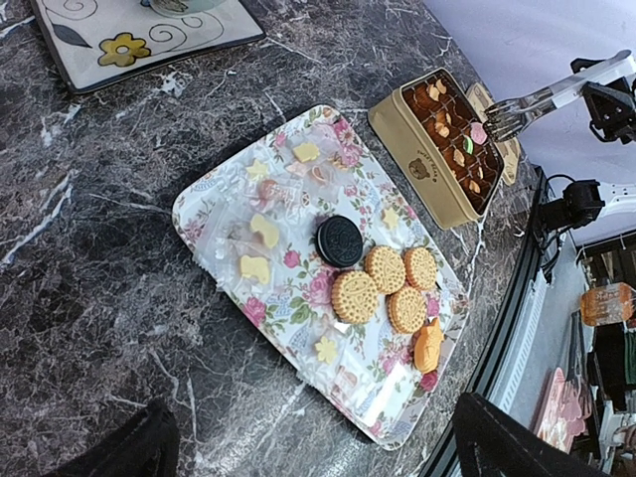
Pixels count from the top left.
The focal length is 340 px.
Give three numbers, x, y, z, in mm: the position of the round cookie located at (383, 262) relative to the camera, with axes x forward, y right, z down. [322, 70, 22]
